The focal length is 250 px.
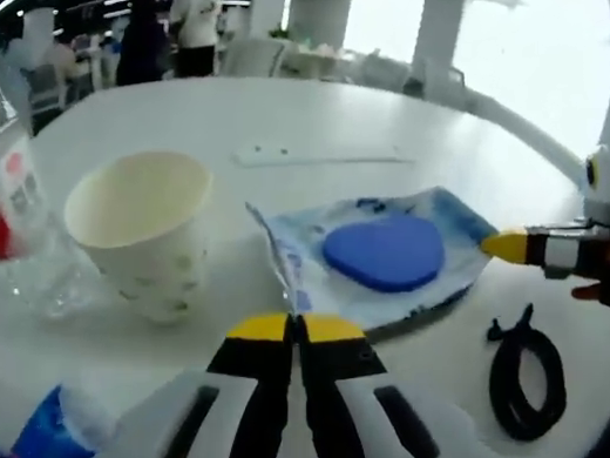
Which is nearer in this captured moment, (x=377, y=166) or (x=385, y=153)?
(x=377, y=166)

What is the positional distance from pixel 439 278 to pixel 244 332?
15.0 cm

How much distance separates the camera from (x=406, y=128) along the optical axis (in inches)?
19.78

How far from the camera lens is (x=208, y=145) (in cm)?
29.2

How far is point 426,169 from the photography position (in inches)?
13.53

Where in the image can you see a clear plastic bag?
(292, 247)

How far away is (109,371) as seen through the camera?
9.0 cm

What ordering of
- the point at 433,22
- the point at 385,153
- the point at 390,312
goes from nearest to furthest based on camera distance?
the point at 390,312 → the point at 385,153 → the point at 433,22

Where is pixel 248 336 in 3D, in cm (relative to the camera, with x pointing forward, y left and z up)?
(9.0, 2.2, -4.3)

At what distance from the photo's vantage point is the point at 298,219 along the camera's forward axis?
0.639 ft

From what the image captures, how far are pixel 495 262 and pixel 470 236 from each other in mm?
61

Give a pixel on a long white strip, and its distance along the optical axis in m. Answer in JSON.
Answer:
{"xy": [318, 153], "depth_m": 0.316}

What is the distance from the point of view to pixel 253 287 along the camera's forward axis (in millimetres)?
157

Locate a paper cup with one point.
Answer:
(142, 231)

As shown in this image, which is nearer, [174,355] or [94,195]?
[94,195]

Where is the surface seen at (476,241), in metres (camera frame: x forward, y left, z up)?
(0.190, -0.159, -0.015)

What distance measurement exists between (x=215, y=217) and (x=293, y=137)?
198 mm

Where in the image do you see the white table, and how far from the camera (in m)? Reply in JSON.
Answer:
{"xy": [261, 108], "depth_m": 0.433}

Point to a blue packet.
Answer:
(54, 431)

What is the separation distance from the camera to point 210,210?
0.203 meters

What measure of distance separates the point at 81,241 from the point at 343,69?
3.100 m

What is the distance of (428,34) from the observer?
1932 mm
